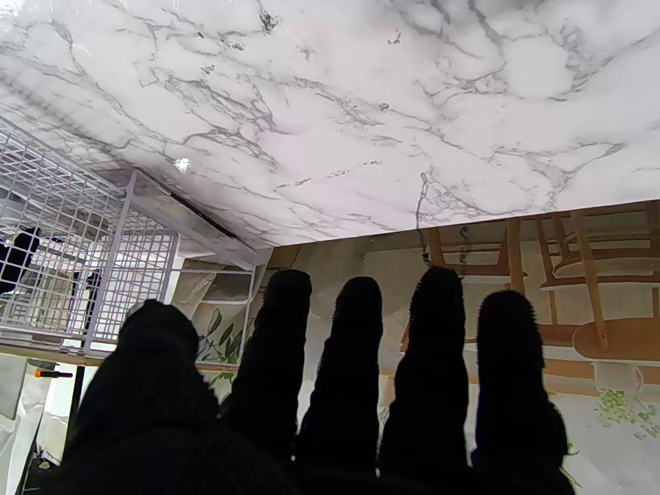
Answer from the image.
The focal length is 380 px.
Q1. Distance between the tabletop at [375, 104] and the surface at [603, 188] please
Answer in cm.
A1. 20.5

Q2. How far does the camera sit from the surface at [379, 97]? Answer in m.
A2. 0.236

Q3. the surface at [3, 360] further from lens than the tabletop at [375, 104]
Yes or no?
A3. yes

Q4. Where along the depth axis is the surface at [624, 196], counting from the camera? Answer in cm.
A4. 31.3

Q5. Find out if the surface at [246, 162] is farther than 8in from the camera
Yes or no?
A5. yes

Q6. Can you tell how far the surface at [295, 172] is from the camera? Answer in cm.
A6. 33.6

